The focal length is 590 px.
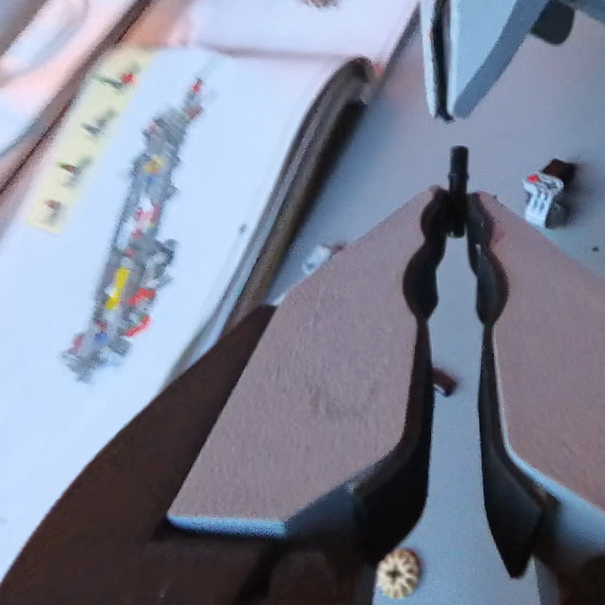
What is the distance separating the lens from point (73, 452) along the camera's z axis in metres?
0.285

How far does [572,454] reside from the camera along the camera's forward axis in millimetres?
67

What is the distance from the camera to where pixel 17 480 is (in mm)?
301

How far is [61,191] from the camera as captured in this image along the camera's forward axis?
0.374m

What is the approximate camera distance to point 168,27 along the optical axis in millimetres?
438
